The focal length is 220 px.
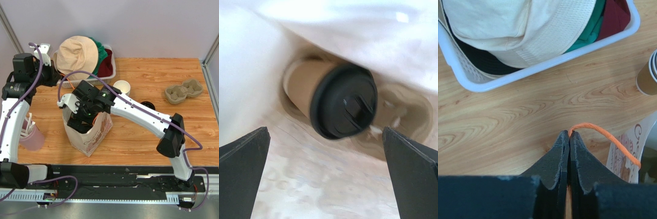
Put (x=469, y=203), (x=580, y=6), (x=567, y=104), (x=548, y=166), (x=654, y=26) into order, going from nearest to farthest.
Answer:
(x=469, y=203) → (x=548, y=166) → (x=580, y=6) → (x=567, y=104) → (x=654, y=26)

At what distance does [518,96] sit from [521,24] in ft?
0.561

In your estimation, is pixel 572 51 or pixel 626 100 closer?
pixel 572 51

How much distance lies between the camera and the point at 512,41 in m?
0.344

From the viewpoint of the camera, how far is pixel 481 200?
1.24 inches

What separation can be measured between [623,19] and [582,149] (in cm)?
36.2

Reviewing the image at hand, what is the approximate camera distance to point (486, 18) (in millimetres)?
310

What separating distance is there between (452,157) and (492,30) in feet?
0.831

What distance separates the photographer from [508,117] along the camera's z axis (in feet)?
1.492

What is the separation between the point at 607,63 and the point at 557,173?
45.4 centimetres

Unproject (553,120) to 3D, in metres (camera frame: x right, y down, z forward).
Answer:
(0.014, 0.024, 0.457)

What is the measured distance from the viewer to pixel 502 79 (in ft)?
1.184

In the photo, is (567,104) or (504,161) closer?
(504,161)

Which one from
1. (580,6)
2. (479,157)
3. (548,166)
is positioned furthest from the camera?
(479,157)

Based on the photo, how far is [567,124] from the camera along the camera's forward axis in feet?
1.499

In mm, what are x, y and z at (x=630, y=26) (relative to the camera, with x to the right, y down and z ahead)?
(158, -157, 397)

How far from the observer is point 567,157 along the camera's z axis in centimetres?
9.6

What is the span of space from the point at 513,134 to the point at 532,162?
0.068m

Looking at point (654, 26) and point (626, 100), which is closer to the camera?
point (626, 100)

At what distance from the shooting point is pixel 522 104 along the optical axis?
462 mm

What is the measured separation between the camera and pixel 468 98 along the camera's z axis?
45.9 centimetres

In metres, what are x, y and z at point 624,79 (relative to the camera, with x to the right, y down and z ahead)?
(0.176, -0.069, 0.486)

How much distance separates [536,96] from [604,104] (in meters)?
0.150
